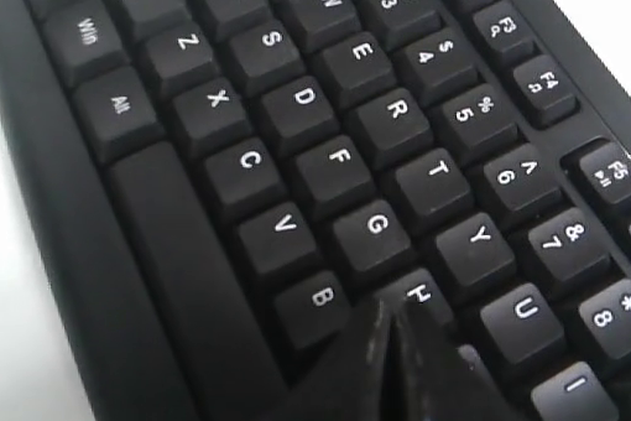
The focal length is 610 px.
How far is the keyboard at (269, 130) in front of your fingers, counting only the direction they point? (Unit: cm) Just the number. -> 4.5
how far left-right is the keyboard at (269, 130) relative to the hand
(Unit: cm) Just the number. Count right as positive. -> -2.9
